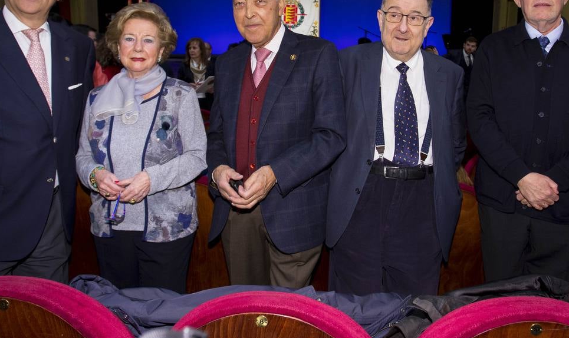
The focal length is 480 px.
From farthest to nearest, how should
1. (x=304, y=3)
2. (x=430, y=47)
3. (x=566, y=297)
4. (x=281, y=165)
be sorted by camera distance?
1. (x=304, y=3)
2. (x=430, y=47)
3. (x=281, y=165)
4. (x=566, y=297)

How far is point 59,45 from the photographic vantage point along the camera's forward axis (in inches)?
64.9

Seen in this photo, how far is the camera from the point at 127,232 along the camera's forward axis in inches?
65.9

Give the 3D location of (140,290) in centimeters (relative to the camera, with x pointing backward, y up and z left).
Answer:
(-135, -32, 37)

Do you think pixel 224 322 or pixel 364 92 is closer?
pixel 224 322

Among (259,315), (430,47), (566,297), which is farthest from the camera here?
(430,47)

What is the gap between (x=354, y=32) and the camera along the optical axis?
11.3 meters

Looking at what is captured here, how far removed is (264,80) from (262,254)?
0.62m

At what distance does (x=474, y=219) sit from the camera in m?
1.97

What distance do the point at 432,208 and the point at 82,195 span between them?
148cm

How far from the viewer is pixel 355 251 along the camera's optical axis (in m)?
1.71

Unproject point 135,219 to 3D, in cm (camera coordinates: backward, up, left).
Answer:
(-165, -16, 48)

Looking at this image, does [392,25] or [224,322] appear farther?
[392,25]

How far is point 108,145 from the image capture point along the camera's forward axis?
5.41 feet

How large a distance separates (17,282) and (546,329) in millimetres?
947

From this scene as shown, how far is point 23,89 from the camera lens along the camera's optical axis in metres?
1.53

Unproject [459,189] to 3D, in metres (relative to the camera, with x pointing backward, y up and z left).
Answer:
(-1.71, -0.08, -0.63)

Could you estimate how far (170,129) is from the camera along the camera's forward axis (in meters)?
1.67

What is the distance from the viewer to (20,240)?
159 cm

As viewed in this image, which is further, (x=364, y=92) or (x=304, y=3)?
(x=304, y=3)

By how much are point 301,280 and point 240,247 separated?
0.24 m

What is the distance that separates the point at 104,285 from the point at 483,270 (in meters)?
1.46

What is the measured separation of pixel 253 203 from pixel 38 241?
676mm
